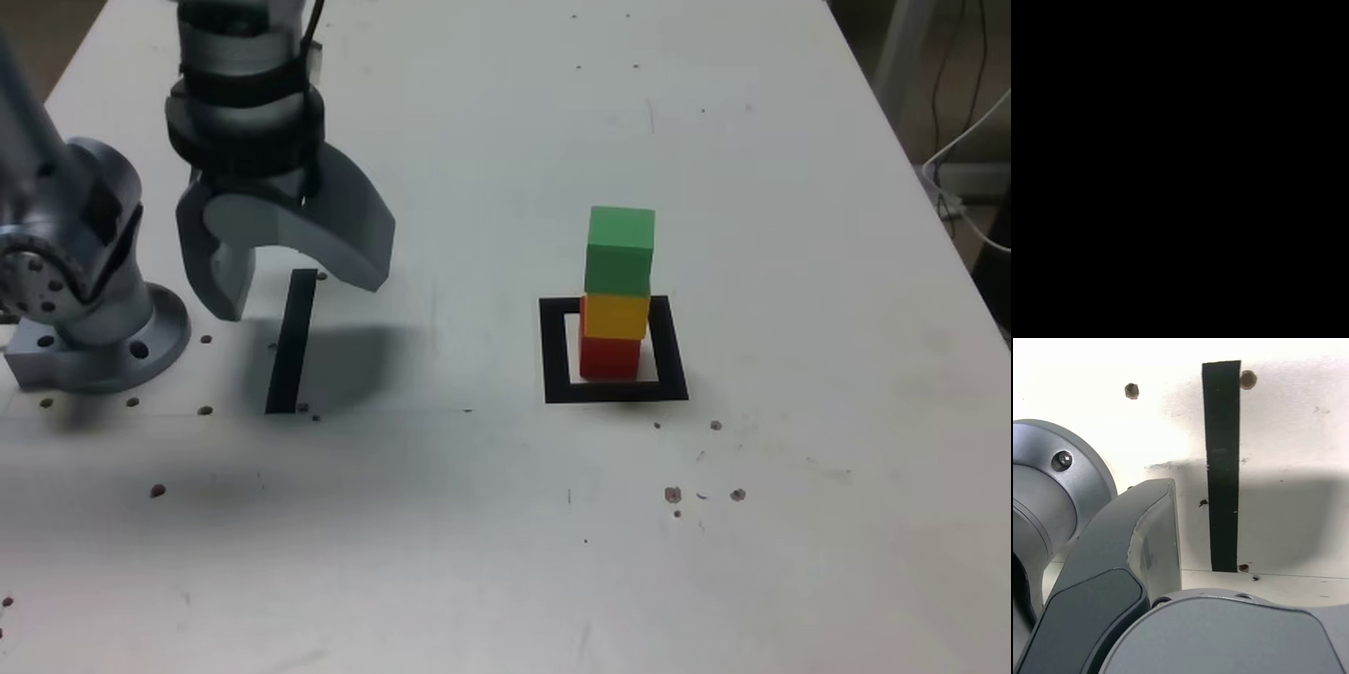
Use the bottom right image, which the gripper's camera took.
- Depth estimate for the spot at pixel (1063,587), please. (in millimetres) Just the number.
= 70
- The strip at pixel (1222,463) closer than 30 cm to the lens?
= yes
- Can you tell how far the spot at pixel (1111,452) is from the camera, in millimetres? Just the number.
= 179
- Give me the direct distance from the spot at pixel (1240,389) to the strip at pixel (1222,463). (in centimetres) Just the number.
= 4.4
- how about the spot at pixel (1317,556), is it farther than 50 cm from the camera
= no
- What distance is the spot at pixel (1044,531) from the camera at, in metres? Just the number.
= 0.153
